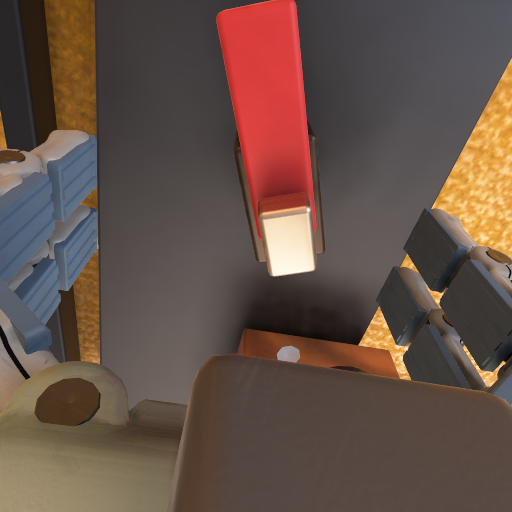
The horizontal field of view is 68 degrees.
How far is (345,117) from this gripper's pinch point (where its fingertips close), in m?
0.062

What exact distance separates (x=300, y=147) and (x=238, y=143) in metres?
0.027

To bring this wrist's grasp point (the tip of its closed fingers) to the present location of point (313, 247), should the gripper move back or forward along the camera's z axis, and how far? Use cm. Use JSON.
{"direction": "back", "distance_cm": 3.3}

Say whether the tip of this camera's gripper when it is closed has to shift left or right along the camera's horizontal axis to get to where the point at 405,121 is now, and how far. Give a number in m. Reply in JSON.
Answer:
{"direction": "right", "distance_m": 0.064}

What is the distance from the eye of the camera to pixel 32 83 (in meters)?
0.169

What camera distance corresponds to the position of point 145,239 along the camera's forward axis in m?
0.194

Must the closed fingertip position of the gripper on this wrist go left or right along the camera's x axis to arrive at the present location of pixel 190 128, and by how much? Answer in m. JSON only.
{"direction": "left", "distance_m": 0.028}

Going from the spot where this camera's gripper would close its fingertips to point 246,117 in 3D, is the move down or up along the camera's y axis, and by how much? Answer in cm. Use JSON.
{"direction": "up", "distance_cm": 2.8}

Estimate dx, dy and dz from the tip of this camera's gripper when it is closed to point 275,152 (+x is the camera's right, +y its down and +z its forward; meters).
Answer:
(0.006, -0.020, -0.038)

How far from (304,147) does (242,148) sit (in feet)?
0.060

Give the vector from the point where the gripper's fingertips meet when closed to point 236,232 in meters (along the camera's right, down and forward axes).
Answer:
(-0.010, -0.001, 0.043)

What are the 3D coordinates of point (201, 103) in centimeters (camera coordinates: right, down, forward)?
(-2.3, -6.3, 15.7)

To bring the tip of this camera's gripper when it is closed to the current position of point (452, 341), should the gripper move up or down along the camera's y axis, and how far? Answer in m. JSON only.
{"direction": "down", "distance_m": 0.039}

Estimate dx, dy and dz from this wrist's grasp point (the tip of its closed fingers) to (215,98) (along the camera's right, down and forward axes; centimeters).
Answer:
(-1.6, -5.4, 0.7)

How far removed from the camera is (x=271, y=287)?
0.212 m

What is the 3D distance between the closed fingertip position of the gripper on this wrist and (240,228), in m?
0.042

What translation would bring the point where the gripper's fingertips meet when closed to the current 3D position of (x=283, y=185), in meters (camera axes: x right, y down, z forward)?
(0.009, -0.011, -0.032)

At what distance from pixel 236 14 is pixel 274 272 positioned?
0.071 metres

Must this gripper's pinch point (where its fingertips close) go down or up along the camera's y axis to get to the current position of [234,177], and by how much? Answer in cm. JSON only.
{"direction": "up", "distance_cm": 2.5}

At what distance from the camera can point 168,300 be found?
0.217m
